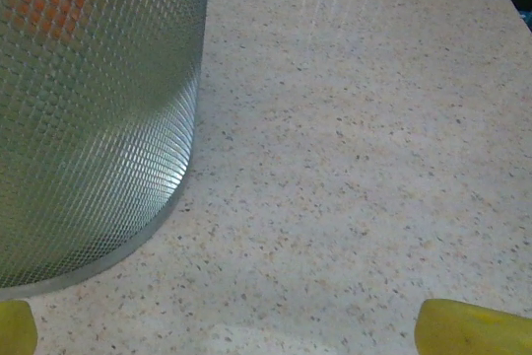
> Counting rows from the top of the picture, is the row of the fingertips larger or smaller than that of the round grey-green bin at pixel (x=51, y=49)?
Larger.
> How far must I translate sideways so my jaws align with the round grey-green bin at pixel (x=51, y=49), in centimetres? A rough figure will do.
left by 5
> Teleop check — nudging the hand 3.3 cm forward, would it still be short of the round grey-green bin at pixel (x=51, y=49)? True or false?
True.
